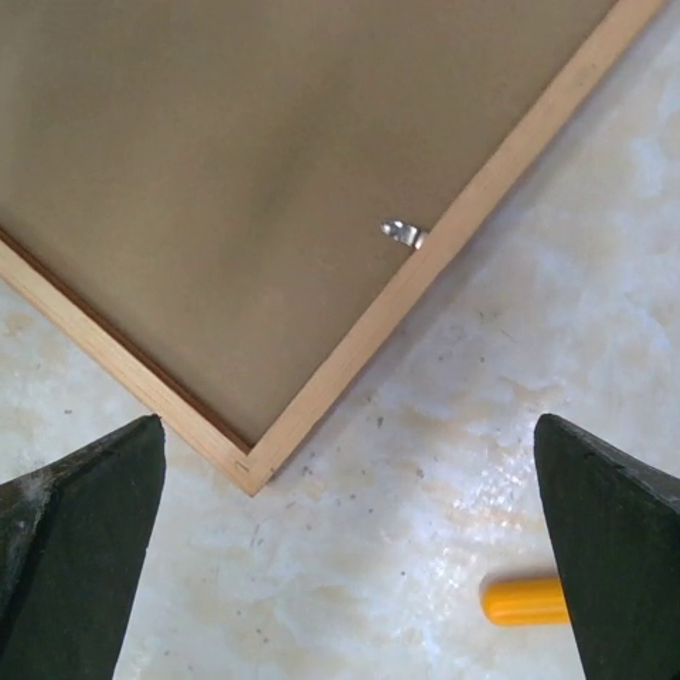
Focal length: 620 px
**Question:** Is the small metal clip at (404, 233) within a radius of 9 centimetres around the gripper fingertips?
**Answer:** no

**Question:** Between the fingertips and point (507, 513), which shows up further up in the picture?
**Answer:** the fingertips

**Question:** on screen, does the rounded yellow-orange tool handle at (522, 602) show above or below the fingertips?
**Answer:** below

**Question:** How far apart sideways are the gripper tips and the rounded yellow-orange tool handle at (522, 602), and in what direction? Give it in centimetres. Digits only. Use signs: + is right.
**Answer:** +7.1

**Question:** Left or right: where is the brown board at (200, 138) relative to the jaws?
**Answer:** left

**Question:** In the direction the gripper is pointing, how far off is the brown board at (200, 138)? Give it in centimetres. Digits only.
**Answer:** 17.1

